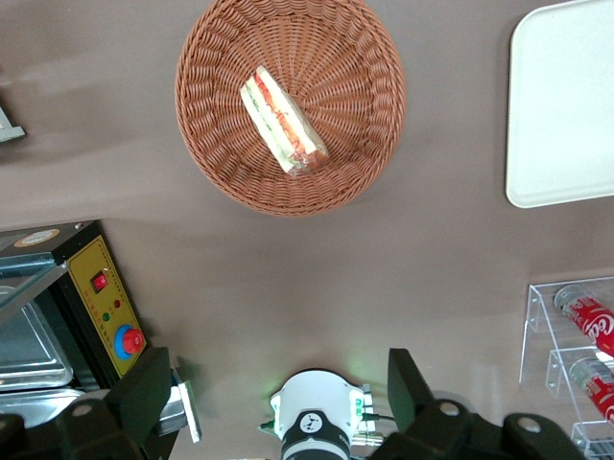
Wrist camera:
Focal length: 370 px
The Euclidean distance from the gripper fingertips to the basket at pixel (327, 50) is 43.0 centimeters.
